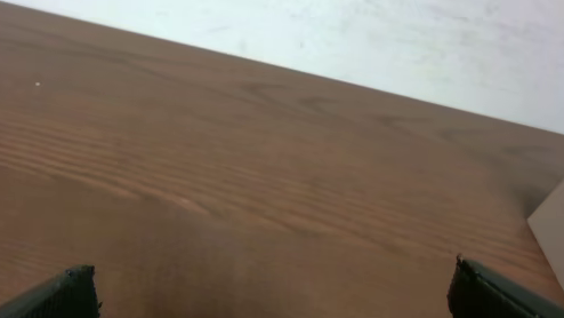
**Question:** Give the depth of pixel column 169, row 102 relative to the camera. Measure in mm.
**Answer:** Around 445 millimetres.

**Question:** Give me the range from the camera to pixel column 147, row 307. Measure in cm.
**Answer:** Around 24 centimetres.

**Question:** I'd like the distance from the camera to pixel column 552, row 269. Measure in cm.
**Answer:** Around 37 centimetres.

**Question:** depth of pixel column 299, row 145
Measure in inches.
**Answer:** Around 17 inches.

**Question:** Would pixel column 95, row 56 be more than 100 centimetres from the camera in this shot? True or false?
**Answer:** False.

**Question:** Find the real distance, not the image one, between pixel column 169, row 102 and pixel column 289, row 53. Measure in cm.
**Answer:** Around 23 centimetres.

